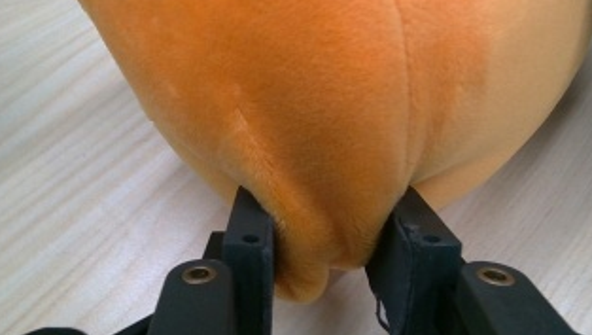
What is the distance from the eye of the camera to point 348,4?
74 millimetres

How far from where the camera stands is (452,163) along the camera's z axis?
0.090 m

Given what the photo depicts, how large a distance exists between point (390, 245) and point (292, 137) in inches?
1.20

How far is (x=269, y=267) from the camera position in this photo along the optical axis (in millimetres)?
74

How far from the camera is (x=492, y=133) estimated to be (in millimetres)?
102

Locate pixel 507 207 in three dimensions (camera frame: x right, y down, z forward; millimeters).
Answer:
(71, 13, 139)

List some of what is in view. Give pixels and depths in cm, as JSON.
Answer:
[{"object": "toy", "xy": [331, 86], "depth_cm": 7.8}]

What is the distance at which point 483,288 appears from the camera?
0.065 metres

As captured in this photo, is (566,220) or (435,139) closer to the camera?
(435,139)

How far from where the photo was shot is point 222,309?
6.0 centimetres

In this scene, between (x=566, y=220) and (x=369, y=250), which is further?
(x=566, y=220)

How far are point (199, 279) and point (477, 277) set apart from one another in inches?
1.84

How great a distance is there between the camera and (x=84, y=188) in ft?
0.484

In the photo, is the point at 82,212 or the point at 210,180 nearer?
the point at 210,180

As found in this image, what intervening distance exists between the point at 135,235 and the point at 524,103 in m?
0.122

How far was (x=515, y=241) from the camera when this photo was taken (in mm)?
132

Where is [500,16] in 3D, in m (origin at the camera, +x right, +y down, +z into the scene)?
(0.040, -0.030, 0.083)

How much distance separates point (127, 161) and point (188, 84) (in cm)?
8.0
